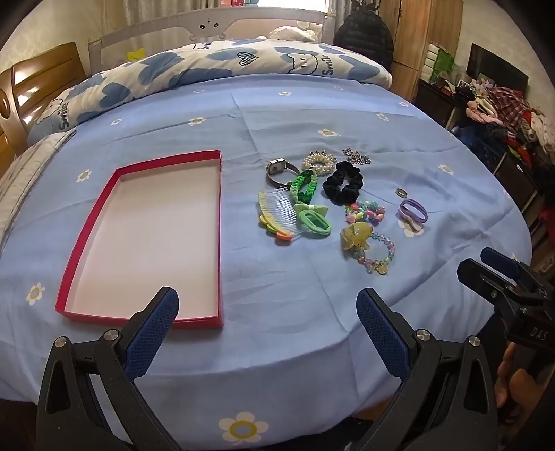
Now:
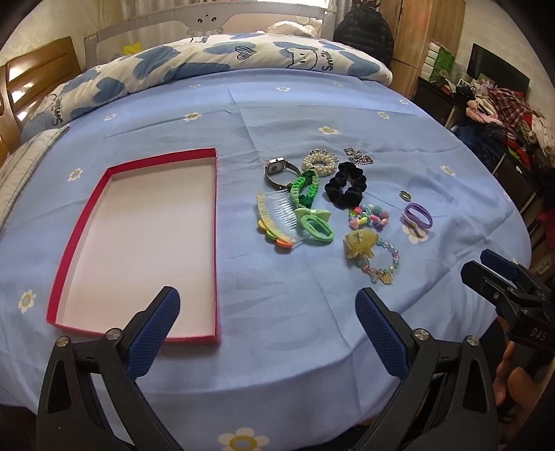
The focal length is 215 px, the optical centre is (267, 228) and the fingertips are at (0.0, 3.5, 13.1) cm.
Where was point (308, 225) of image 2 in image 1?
[306, 220]
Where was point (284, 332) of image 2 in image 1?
[283, 316]
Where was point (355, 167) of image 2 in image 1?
[352, 167]
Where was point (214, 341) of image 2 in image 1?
[217, 324]
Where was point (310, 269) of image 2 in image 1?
[309, 260]
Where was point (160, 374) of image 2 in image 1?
[164, 357]
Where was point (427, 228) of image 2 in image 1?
[423, 222]
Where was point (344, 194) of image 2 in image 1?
[341, 191]
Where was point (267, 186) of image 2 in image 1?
[268, 185]
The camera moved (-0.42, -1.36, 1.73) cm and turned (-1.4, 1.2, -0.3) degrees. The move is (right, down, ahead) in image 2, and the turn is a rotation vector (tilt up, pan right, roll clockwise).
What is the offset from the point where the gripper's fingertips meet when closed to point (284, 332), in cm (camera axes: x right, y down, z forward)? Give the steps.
Same point in image 1: (283, 316)
Lens distortion: too large to triangulate
Estimated depth ≈ 17.7 cm
Right of the camera ≈ 1.5 cm
Down from the camera ≈ 9.3 cm
From the fingertips = (right, down, depth) - fingertips = (1.5, 9.3, 17.7) - (0.0, 3.5, 13.1) = (1.5, 5.8, 4.6) cm
Between the fingers? no
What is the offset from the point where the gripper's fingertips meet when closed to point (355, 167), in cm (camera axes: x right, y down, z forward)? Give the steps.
Same point in image 1: (352, 167)
Lens distortion: small
Without the rotation = (352, 167) rotated by (1.4, -1.2, 0.3) degrees = (348, 162)
Parallax in x = 348 - 355 = -7 px, too small to triangulate
Estimated depth ≈ 31.3 cm
Right of the camera ≈ 14.0 cm
Down from the camera ≈ -9.7 cm
From the fingertips = (right, down, depth) - fingertips = (14.0, -9.7, 31.3) - (0.0, 3.5, 13.1) = (14.0, -13.2, 18.2) cm
Between the fingers? no
